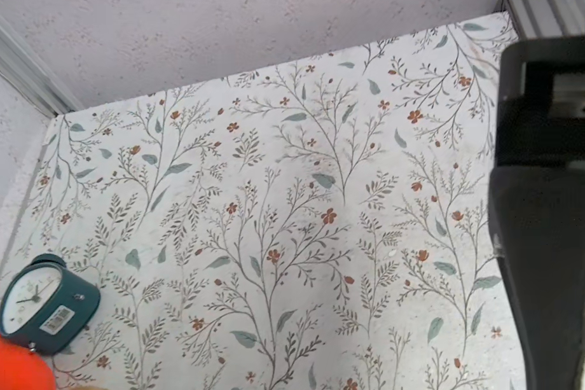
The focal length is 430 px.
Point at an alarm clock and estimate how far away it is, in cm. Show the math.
Location: (49, 303)
Opposite edges: (11, 281), (76, 334)
Apparent span = √((76 − 11)² + (334 − 281)²) = 84 px
Real span ≈ 9.3 cm
Depth = focal length × real span / apparent span = 430 × 9.3 / 84 = 47.6 cm
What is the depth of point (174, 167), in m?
0.58
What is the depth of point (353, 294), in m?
0.44
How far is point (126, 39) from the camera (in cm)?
66.4
